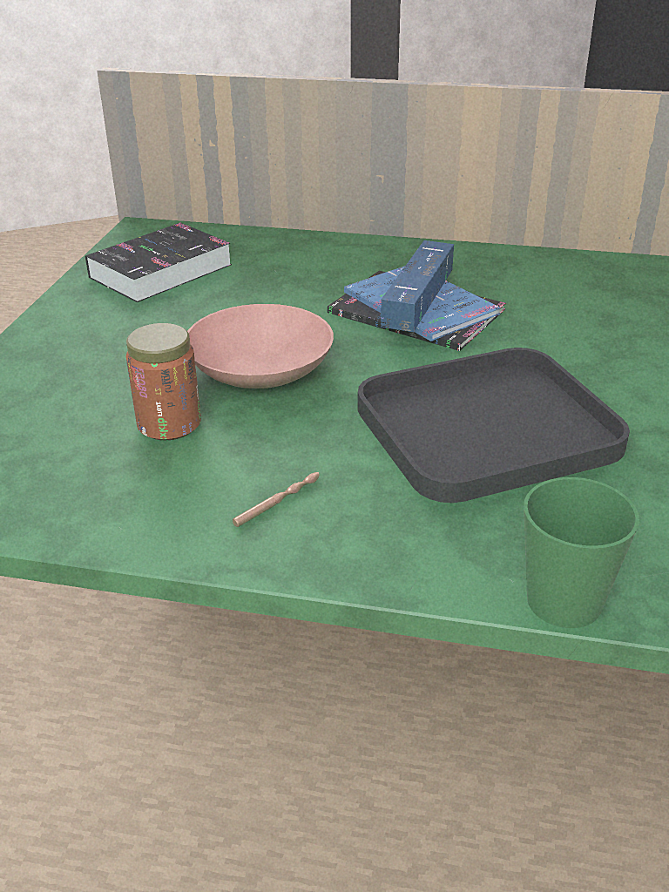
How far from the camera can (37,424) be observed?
1.049 meters

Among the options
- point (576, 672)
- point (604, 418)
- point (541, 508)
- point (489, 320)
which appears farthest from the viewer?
point (576, 672)

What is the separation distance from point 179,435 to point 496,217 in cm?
69.2

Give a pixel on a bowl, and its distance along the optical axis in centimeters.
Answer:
(260, 344), 118.5 centimeters

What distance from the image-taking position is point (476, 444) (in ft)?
3.292

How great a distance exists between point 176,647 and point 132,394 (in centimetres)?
91.2

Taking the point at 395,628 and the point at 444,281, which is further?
the point at 444,281

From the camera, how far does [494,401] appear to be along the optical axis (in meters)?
1.076

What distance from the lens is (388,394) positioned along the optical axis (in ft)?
3.577

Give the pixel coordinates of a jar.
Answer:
(163, 381)

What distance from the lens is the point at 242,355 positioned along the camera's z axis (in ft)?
3.827

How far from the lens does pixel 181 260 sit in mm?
1335

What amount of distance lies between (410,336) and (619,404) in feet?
0.938

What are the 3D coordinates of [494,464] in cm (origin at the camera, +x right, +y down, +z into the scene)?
(16.8, 2.0, 97.3)

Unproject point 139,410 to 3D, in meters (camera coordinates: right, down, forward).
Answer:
(-0.211, -0.038, 1.002)

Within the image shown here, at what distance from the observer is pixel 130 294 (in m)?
1.311

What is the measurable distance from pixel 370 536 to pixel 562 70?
3745 millimetres

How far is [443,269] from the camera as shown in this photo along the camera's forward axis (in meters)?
1.281
